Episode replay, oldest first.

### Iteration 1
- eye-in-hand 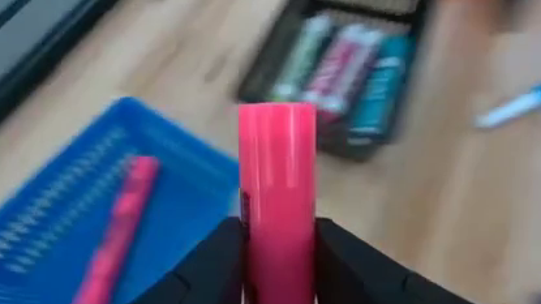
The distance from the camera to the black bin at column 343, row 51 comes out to 35.2 cm.

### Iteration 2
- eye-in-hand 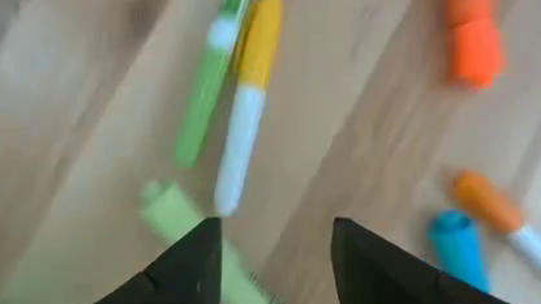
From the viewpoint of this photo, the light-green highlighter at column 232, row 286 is 16.4 cm away.
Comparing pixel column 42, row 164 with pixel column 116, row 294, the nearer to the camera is pixel column 116, row 294.
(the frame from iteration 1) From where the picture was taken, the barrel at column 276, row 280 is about 9.2 cm away.
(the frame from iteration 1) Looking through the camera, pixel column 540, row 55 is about 36.3 cm away.

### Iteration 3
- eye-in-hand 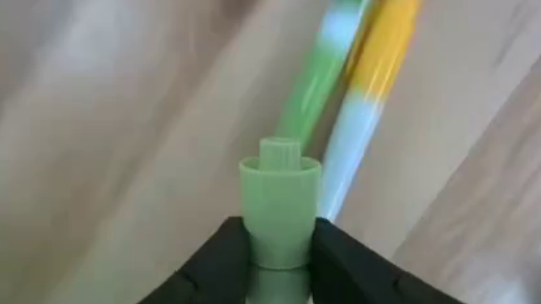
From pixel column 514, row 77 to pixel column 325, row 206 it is 8.1 cm.

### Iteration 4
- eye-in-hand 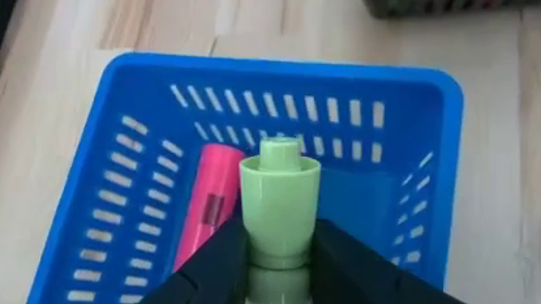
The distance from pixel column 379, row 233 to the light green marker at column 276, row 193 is 8.2 cm.
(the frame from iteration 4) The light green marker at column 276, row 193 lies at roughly 8.8 cm from the camera.
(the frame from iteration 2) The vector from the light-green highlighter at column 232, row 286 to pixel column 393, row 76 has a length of 11.4 cm.

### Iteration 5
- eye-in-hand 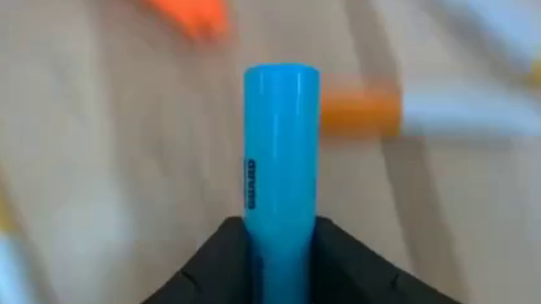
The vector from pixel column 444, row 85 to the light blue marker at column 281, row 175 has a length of 9.0 cm.
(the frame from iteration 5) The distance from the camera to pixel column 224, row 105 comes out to 14.8 cm.
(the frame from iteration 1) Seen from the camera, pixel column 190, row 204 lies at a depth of 30.3 cm.
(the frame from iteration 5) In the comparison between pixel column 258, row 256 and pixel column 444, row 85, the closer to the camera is pixel column 258, row 256.
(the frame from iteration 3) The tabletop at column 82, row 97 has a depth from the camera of 12.5 cm.
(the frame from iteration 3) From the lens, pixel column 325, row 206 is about 13.3 cm away.
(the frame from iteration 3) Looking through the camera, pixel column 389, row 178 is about 14.6 cm away.
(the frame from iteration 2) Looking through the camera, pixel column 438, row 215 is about 20.1 cm away.
